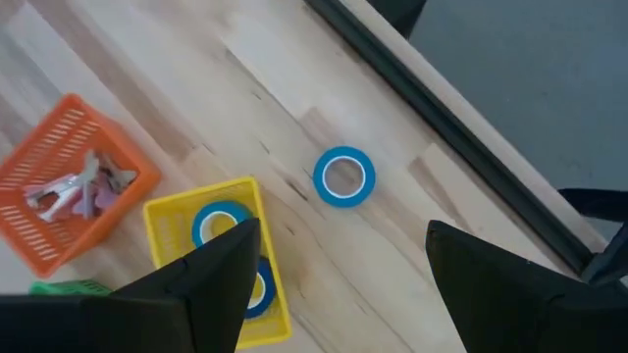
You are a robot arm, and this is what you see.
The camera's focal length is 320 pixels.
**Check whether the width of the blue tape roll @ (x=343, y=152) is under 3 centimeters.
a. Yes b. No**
b.

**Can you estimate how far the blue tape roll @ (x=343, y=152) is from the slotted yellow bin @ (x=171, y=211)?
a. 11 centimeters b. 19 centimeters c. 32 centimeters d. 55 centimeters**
b.

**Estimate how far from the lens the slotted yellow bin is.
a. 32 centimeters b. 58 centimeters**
a.

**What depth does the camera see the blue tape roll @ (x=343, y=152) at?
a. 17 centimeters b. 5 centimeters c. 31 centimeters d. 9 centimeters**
c.

